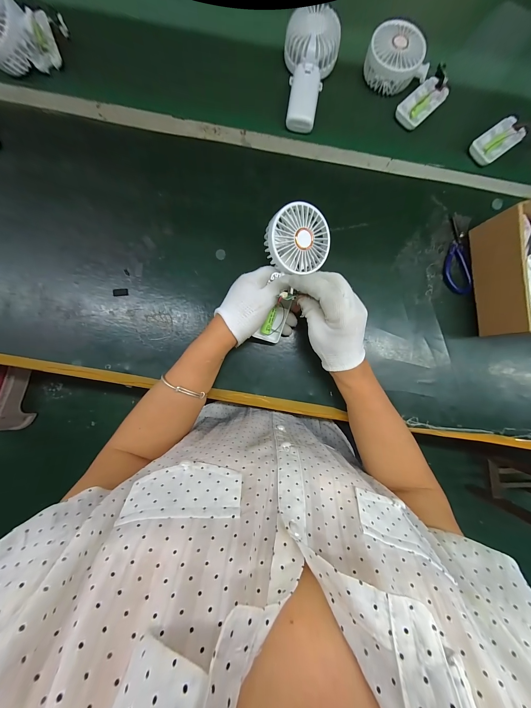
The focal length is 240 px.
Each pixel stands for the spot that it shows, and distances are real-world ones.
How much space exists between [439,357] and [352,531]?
30.3 cm

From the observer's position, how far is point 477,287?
0.365 meters

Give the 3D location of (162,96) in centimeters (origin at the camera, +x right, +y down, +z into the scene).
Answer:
(-21.8, -54.7, 50.2)

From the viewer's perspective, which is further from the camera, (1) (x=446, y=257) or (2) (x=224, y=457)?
(1) (x=446, y=257)

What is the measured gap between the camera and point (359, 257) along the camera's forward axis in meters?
0.385

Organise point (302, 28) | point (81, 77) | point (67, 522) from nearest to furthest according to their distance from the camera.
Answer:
point (67, 522), point (302, 28), point (81, 77)

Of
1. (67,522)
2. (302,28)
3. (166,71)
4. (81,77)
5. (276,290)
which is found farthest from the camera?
(166,71)

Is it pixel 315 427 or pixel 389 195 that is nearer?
pixel 389 195

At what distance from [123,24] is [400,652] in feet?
2.828

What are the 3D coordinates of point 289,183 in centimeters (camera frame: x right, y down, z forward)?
(3.9, -27.9, 38.8)

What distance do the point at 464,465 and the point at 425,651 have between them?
4.142 feet

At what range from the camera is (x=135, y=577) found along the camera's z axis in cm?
14.6

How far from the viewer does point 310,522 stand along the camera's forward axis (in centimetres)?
20.0

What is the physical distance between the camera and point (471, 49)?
456mm

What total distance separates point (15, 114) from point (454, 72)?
0.782 m

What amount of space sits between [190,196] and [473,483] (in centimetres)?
144.2

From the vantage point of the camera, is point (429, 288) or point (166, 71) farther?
point (166, 71)

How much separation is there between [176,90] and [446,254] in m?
0.643

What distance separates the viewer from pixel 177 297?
0.376 m

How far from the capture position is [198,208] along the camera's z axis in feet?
1.236

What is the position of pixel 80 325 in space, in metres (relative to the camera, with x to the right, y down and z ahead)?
(-0.288, -0.044, 0.369)

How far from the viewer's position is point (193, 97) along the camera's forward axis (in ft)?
1.716

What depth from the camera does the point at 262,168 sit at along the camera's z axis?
387mm
